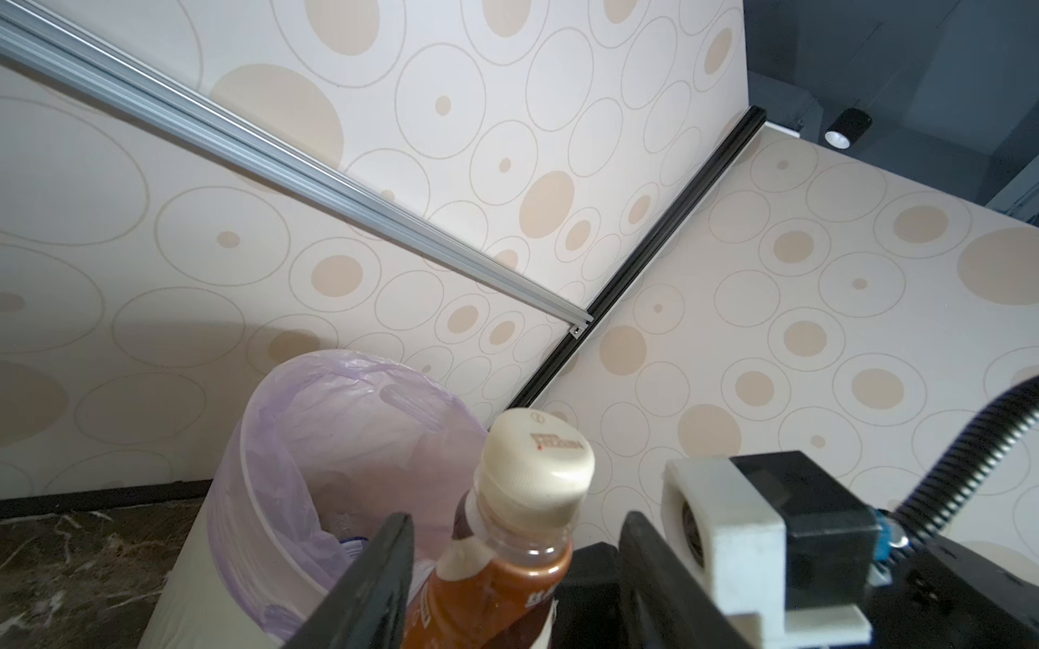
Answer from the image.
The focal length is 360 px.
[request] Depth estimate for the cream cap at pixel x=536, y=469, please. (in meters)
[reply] 0.091
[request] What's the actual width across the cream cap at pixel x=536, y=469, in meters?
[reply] 0.029
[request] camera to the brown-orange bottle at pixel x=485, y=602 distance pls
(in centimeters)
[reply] 9.7
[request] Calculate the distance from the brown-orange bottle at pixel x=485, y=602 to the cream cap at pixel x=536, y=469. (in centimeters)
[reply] 3.8
